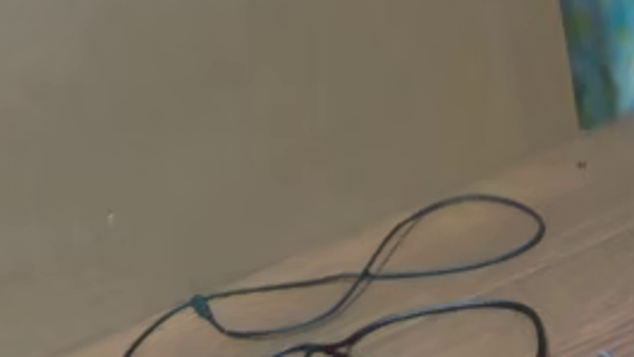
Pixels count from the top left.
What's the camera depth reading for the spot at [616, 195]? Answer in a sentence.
It's 713 millimeters away.
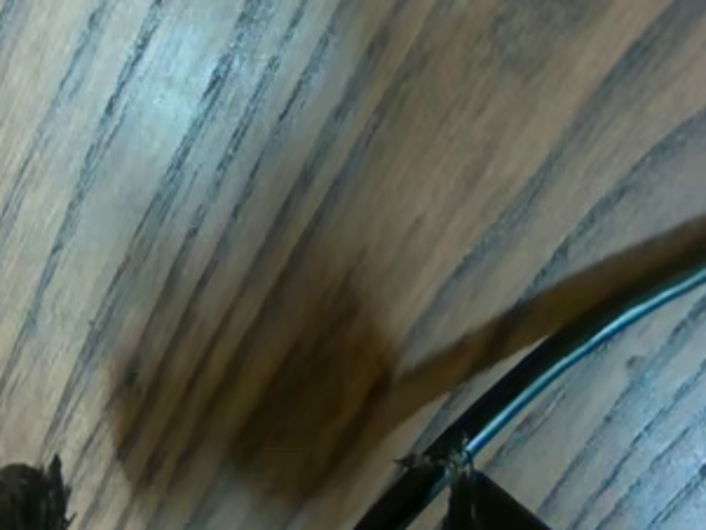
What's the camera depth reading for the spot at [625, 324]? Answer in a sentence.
It's 111 millimeters away.
